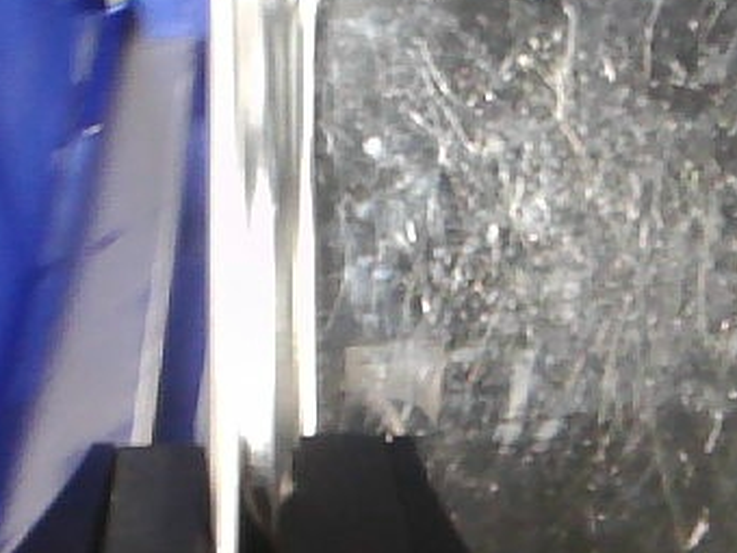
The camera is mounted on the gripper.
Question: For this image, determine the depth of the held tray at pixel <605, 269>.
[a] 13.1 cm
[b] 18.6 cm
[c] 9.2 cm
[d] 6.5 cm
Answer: [b] 18.6 cm

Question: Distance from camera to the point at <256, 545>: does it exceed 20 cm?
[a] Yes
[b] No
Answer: [b] No

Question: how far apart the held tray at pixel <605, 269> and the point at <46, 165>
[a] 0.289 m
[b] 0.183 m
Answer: [a] 0.289 m

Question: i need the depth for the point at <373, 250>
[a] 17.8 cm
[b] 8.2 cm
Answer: [a] 17.8 cm

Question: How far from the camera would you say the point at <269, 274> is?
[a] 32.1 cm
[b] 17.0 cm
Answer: [b] 17.0 cm

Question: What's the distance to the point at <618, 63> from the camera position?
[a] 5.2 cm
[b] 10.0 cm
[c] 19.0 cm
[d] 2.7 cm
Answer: [c] 19.0 cm

